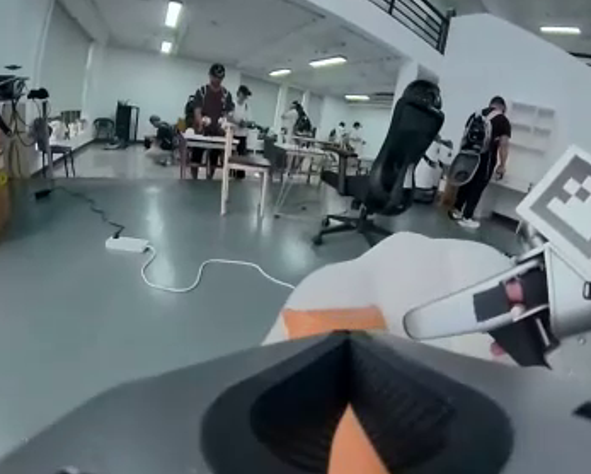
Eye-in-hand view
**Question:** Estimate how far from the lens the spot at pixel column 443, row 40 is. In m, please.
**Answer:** 3.675 m

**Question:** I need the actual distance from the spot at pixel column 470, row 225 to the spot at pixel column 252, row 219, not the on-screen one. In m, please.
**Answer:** 2.690 m

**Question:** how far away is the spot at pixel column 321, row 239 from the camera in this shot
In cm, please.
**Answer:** 172.0 cm

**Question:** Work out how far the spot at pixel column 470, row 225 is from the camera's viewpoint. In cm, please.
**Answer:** 280.9 cm

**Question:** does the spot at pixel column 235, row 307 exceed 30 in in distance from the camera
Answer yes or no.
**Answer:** yes

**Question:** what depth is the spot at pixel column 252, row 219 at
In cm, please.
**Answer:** 203.4 cm

